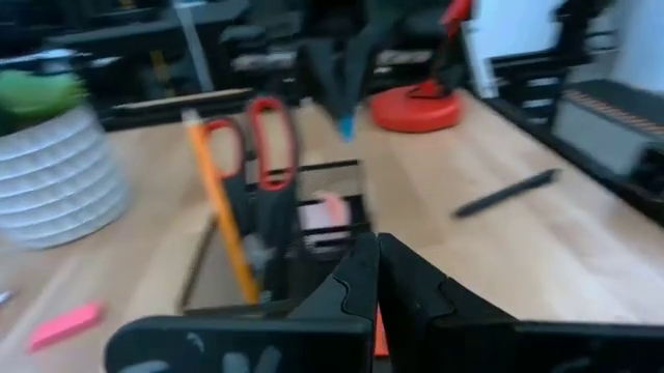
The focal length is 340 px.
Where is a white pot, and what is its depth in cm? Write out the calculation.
Position in the image: (63, 181)
Opposite edges: (31, 127), (75, 238)
Apparent span = sqrt((75 - 31)^2 + (238 - 127)^2) = 119 px
Actual span ≈ 12.3 cm
Depth = focal length * actual span / apparent span = 340 * 12.3 / 119 = 35.1 cm
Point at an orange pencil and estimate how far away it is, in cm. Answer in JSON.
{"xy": [226, 224], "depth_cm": 20.5}
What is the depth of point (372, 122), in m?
0.549
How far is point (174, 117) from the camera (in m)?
0.649
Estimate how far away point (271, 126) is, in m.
0.580
